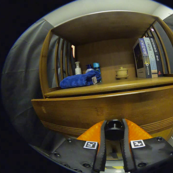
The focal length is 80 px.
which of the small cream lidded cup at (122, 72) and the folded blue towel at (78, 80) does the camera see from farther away the small cream lidded cup
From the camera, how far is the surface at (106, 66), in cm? about 58.0cm
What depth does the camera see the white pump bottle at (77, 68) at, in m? about 0.600m
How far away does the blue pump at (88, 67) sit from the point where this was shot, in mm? about 572mm
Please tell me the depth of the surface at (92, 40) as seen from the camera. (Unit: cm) about 56.0cm
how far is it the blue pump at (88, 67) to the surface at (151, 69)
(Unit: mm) about 421mm
